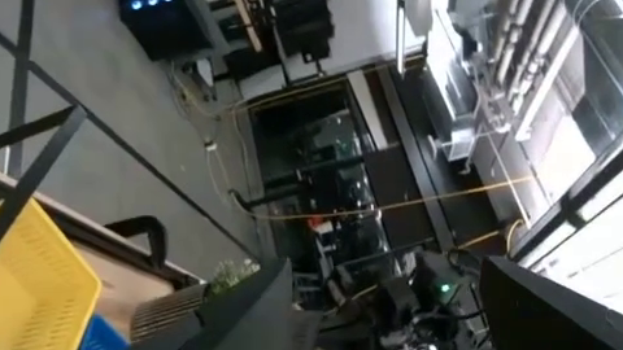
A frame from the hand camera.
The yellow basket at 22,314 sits 39.2 cm from the gripper's fingertips.
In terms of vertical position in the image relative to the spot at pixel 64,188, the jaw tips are further down.
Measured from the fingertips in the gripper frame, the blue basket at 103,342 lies 24.4 cm left, 20.4 cm down and 23.0 cm forward.
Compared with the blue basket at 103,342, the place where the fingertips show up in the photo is higher.
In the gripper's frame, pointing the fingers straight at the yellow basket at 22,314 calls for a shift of 29.3 cm left and 15.7 cm down.
